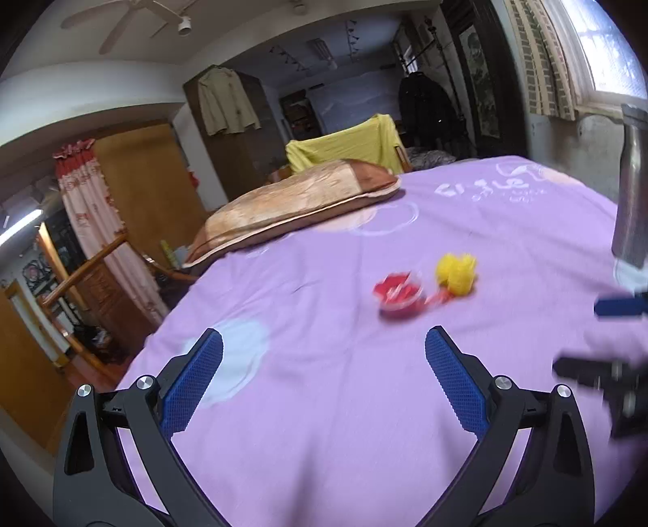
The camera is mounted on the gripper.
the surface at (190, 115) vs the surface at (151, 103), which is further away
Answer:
the surface at (190, 115)
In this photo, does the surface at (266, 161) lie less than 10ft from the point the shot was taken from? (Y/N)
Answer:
Y
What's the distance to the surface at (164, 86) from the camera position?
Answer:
5.1ft
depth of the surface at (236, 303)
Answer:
1.3ft
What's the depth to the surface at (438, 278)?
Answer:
0.9ft
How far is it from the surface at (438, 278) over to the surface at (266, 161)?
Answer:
8.5ft
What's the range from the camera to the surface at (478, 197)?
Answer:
1.4ft
